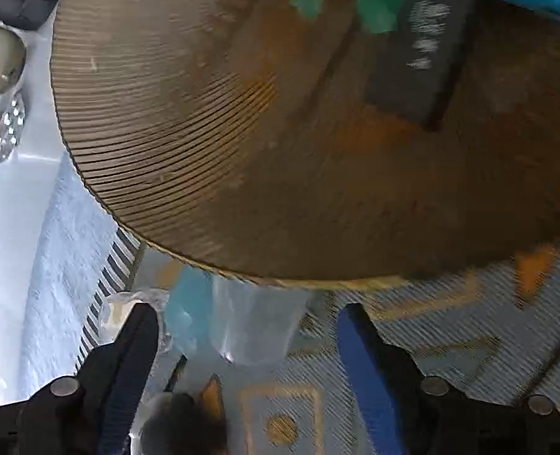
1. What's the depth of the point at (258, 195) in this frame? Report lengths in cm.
Looks like 11.1 centimeters.
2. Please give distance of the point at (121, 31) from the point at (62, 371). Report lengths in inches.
Roughly 10.8 inches in a straight line.
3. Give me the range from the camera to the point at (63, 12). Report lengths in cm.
Somewhere near 14.4 centimeters.
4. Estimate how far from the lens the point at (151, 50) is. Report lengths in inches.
It's roughly 6.3 inches from the lens.
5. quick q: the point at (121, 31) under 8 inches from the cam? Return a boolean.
true
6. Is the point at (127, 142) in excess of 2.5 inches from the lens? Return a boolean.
true
